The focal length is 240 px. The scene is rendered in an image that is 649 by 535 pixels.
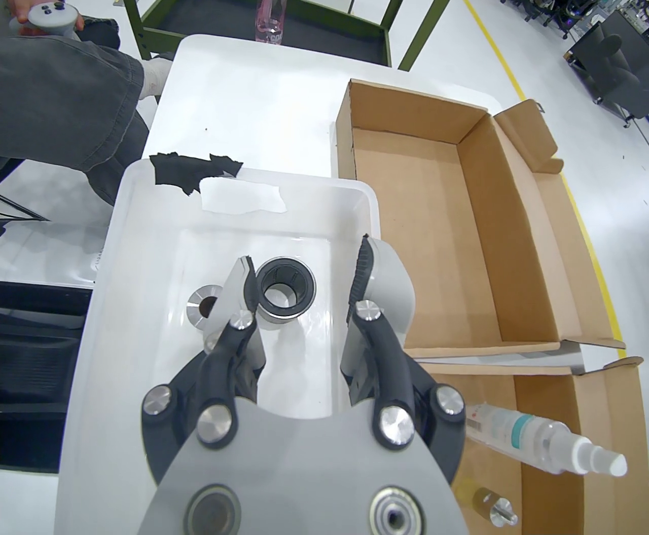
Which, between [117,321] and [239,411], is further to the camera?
[117,321]

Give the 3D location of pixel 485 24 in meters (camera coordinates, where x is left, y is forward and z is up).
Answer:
(-1.615, 2.055, 2.214)

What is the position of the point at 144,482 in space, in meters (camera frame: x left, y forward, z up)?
(0.147, 0.191, -0.194)

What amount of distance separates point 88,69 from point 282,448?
558 mm

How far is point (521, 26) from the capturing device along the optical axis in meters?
2.317

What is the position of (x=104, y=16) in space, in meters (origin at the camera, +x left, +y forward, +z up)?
(1.131, 1.134, 1.290)

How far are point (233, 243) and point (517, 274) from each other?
340 mm

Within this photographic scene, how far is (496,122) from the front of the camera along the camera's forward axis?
333 millimetres

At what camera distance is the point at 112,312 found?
162mm

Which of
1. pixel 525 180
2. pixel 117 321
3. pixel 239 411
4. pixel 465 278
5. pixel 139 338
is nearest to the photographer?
pixel 239 411

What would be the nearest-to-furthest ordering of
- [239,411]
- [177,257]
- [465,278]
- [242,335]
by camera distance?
[239,411]
[242,335]
[177,257]
[465,278]

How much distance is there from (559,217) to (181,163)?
593 millimetres

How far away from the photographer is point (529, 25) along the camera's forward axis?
240.2 centimetres

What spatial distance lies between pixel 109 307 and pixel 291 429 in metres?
0.167

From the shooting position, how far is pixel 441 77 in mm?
1534

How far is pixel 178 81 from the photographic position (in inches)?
13.13

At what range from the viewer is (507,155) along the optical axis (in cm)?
30.9

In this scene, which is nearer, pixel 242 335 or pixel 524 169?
pixel 242 335

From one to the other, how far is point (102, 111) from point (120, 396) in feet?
1.460

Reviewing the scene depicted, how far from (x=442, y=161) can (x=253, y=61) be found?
1.107ft

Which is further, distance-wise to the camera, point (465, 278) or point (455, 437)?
point (465, 278)

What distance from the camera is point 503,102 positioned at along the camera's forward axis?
1607 millimetres

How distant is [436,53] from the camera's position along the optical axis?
1.632 meters
